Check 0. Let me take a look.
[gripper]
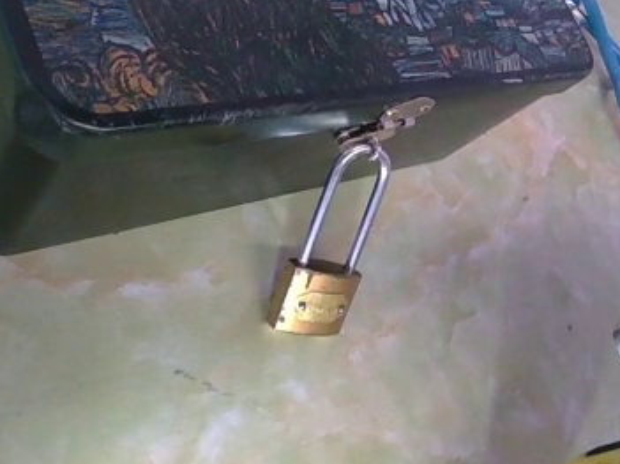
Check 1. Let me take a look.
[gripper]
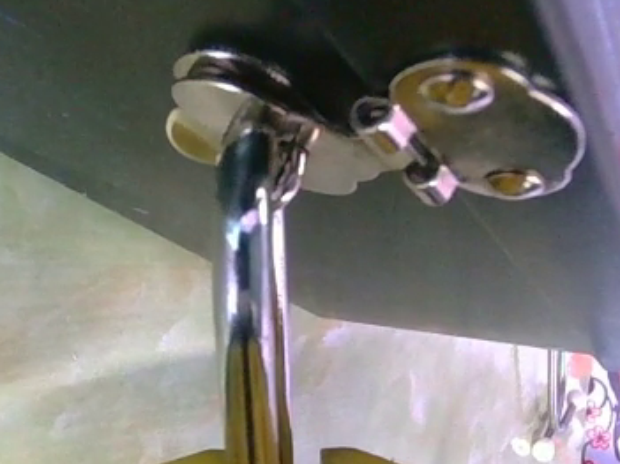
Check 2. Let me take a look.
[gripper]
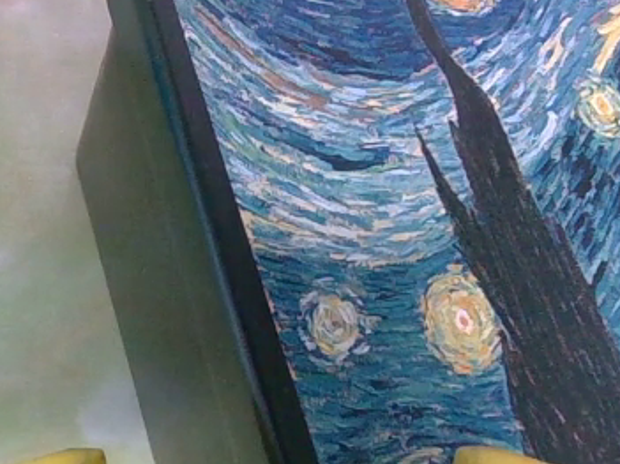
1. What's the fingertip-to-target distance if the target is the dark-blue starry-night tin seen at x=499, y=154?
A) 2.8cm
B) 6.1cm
B) 6.1cm
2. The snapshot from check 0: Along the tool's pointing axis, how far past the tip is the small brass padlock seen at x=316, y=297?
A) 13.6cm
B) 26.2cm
A) 13.6cm
